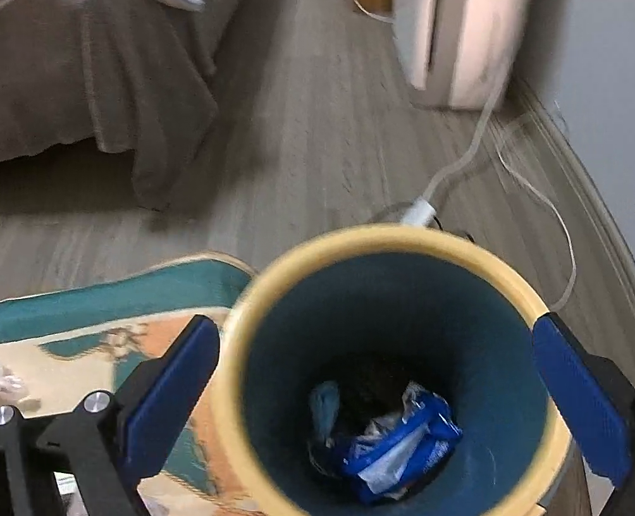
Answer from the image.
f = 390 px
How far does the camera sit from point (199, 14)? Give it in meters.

~0.696 meters

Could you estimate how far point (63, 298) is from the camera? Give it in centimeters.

~32.8 centimeters

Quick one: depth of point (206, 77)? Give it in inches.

~31.7 inches

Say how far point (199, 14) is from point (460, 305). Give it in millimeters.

~776 millimeters

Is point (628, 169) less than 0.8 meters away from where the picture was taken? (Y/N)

Y

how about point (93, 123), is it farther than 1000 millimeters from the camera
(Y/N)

N

